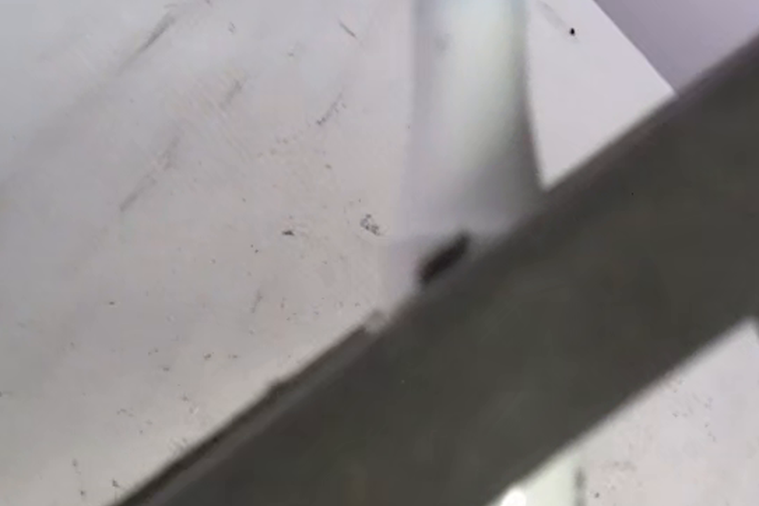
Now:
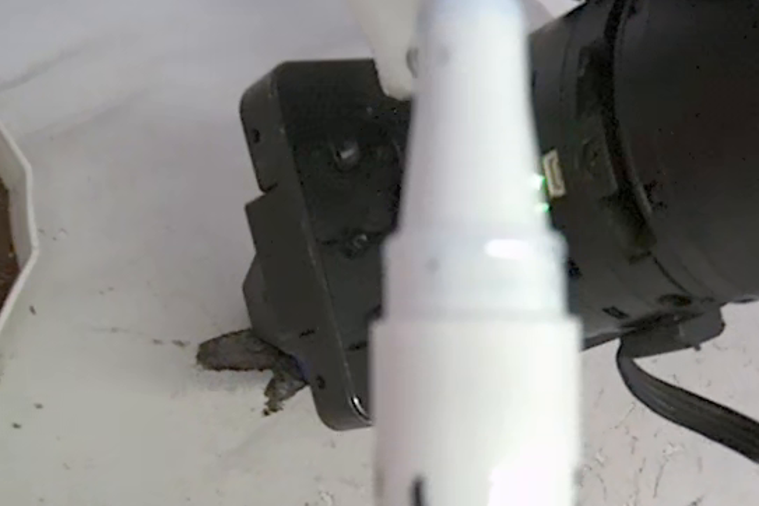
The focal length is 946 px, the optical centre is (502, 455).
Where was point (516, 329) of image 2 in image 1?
moved
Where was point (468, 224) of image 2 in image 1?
moved
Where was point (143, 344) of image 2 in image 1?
out of view
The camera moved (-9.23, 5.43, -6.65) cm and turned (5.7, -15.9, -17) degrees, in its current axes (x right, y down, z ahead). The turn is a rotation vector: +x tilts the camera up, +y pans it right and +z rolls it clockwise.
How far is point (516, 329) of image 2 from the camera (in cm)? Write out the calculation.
In image 1: it moved, so can't triangulate
Estimated depth ≈ 5.9 cm
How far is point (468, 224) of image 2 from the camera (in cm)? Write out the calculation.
In image 1: it moved, so can't triangulate
Estimated depth ≈ 6.0 cm
